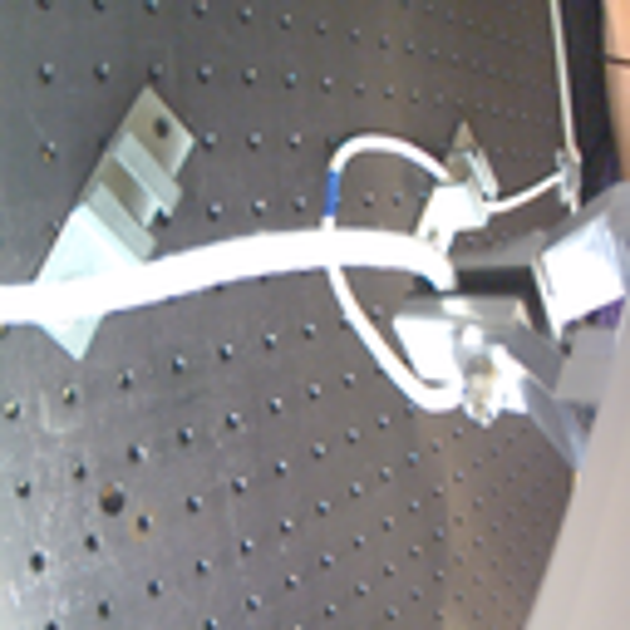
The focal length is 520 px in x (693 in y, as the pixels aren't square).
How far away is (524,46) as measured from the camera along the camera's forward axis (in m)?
0.401

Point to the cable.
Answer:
[253, 273]

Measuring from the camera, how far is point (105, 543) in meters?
0.197

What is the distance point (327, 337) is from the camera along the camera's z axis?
0.268 meters

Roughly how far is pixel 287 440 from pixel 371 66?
0.165 m

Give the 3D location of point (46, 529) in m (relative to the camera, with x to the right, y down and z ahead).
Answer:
(-0.105, 0.064, 0.182)

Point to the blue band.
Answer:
[332,194]

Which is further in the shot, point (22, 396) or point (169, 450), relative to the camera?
point (169, 450)

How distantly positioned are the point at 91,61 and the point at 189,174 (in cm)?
5.7

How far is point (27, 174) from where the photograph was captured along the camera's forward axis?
0.577 ft

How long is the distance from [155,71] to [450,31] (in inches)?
8.57

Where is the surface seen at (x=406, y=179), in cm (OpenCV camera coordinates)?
(5.8, -6.1, 30.4)

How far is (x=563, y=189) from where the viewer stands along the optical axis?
0.434 meters

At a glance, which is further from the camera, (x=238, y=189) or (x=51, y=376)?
(x=238, y=189)

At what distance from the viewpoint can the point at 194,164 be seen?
220 mm

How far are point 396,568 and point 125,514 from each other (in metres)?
0.176

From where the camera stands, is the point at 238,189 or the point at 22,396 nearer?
the point at 22,396

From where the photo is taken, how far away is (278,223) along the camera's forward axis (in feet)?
0.813

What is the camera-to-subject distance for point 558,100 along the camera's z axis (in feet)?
1.456
